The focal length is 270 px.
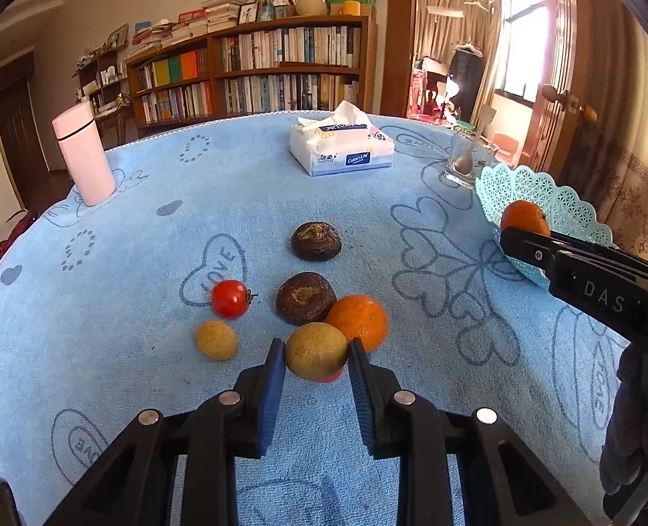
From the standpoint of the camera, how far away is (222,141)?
1.293ft

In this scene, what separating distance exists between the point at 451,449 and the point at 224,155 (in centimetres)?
42.4

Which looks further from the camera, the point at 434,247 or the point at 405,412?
the point at 434,247

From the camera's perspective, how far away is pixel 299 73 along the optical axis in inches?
42.94

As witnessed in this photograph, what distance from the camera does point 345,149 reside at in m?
0.33

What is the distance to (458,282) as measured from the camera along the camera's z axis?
0.22 meters

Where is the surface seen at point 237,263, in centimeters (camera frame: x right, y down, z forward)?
(-7.5, 0.0, 22.8)

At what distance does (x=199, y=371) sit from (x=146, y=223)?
192mm

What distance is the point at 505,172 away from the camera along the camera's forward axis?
0.957 ft

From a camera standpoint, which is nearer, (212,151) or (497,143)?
(212,151)

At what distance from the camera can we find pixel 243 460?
0.12m

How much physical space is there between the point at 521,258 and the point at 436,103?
319.6cm

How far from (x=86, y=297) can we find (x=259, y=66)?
1396 millimetres

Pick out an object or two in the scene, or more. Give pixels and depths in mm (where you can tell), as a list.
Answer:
- cherry tomato (231, 299): 178 mm
- blue table (97, 294): 187 mm
- small tan round fruit (316, 357): 105 mm
- loose orange (357, 322): 160 mm
- dark brown fruit (305, 297): 184 mm
- red tomato (332, 377)

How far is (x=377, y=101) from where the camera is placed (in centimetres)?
122.4

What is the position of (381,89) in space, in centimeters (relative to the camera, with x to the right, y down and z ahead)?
(29.6, -89.0, 117.2)

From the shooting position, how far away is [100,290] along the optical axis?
0.627ft

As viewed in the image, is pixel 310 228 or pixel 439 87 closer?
pixel 310 228
